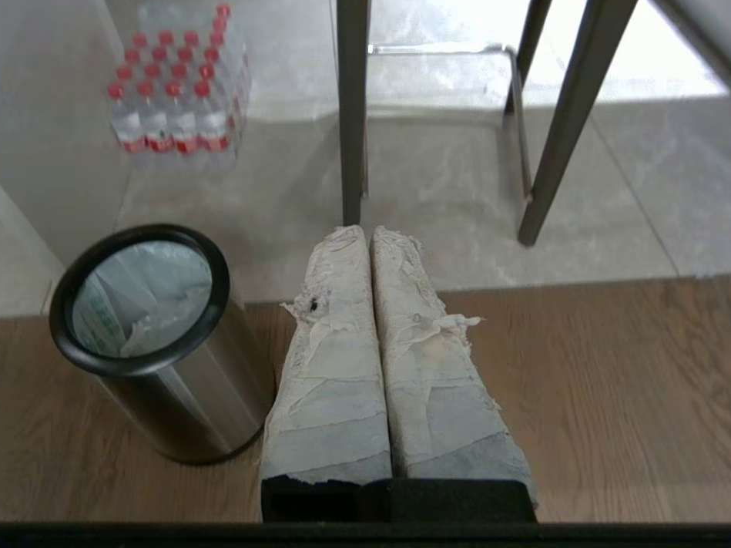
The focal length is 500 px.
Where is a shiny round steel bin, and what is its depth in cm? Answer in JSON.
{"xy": [149, 323], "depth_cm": 70.3}
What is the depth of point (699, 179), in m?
1.061
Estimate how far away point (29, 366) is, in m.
0.883
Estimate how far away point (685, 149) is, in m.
1.115
